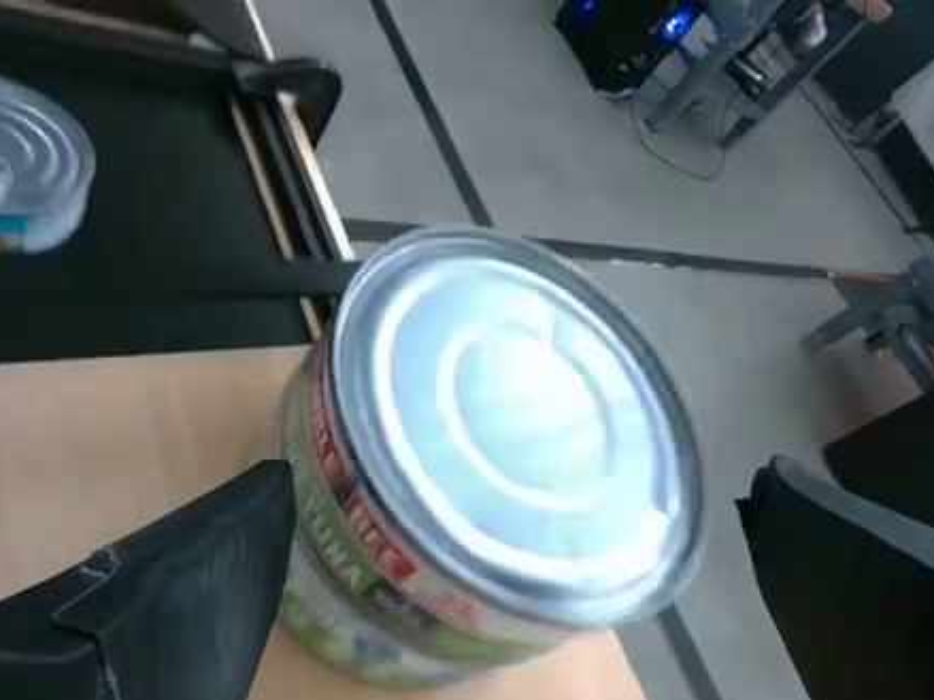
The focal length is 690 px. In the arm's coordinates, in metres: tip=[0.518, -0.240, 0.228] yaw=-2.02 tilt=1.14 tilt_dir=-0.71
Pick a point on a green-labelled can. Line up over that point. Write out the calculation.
Green-labelled can: at (503, 456)
Spot straight below the gripper: (508, 515)
Gap right in the picture ≈ -0.001 m
Gap up in the picture ≈ 0.011 m
Picture right, in the arm's axes = (cos(yaw), sin(yaw)) = (cos(-2.02), sin(-2.02)) = (-0.434, -0.901)
Picture up, in the arm's axes = (-sin(yaw), cos(yaw)) = (0.901, -0.434)
Move = gap right × picture right + gap up × picture up = -0.001 × (-0.434, -0.901) + 0.011 × (0.901, -0.434) = (0.010, -0.004) m
Target = tip + move = (0.518, -0.240) + (0.010, -0.004) = (0.528, -0.244) m
Length of the move = √(0.010² + (-0.004)²) = 0.011 m
Already lined up (within 0.02 m)? 0.011 < 0.02, so yes
